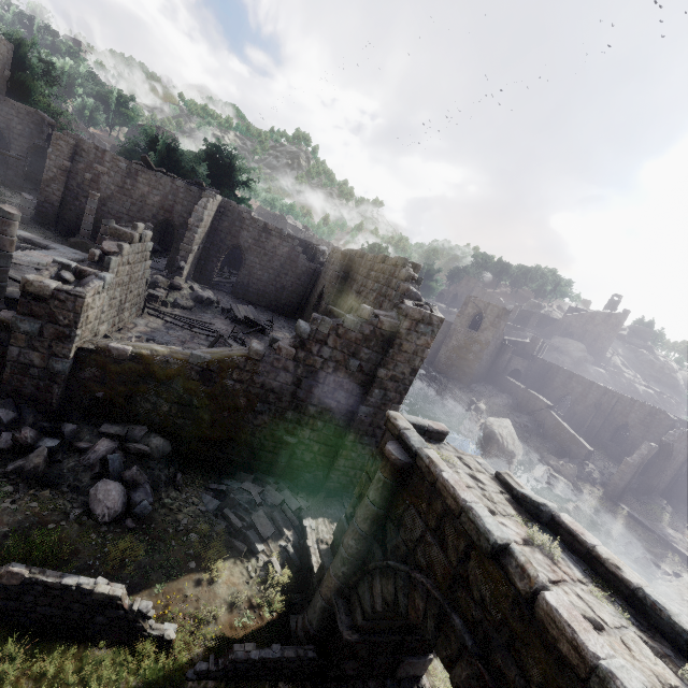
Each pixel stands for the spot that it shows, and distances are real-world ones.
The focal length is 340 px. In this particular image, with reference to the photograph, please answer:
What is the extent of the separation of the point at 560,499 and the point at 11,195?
49647 mm

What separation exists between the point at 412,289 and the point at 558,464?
97.4 ft

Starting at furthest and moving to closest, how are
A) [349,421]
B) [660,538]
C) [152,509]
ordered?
[660,538], [349,421], [152,509]

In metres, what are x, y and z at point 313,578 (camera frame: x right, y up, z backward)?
(-0.76, -5.85, -8.56)

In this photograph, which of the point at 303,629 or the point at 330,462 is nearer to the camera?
the point at 303,629

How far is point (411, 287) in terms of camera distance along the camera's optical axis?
1217 cm

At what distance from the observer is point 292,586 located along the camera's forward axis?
29.2 ft

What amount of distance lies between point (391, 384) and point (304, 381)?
2.89m

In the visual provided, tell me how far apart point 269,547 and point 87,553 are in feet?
14.0

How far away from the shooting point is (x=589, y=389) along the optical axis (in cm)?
4403

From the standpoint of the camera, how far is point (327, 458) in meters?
12.2

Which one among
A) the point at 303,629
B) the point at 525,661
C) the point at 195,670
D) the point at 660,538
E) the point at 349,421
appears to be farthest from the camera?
the point at 660,538

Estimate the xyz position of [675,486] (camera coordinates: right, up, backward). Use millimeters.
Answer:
(32537, -13975, -33750)

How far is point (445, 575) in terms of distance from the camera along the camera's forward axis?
519 centimetres

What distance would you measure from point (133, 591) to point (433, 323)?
1007 centimetres

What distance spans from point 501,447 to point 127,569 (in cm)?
2989

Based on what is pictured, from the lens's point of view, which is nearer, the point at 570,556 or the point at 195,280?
the point at 570,556

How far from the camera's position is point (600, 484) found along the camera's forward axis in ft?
103

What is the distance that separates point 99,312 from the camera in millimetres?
10000

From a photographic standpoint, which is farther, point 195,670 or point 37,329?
point 37,329

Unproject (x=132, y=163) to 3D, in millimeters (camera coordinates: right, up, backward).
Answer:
(-15188, 12947, -24734)

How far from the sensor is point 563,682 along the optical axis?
11.7 ft

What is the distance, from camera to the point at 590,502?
28.9 meters
